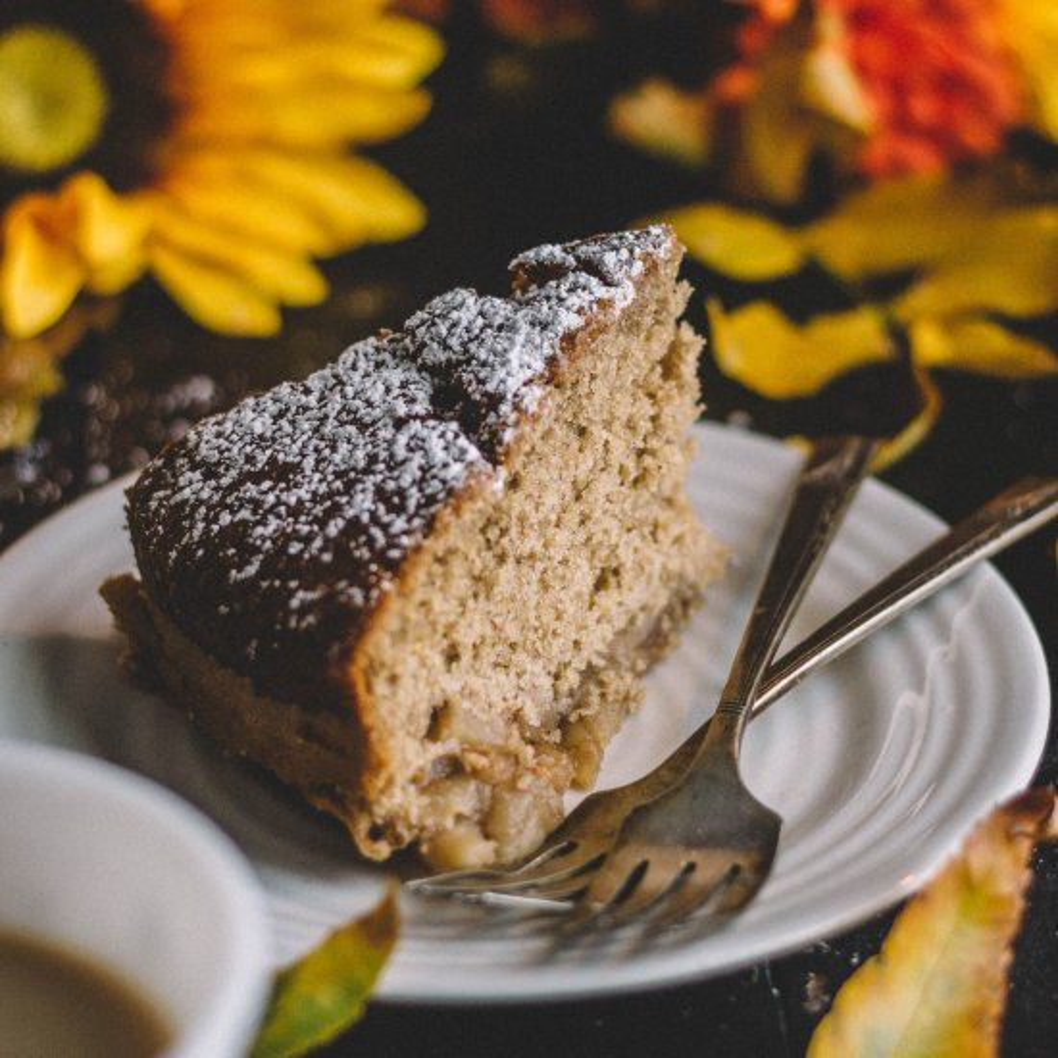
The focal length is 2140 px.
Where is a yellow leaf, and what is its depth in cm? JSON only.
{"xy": [901, 226], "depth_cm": 48.4}
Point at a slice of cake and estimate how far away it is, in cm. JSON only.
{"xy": [439, 551], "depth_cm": 33.2}
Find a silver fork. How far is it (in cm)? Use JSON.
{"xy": [714, 791], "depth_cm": 33.8}
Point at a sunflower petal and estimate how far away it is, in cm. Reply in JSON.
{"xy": [304, 116], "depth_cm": 46.1}
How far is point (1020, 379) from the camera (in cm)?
47.6
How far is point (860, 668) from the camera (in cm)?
37.7
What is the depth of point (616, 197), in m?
0.52
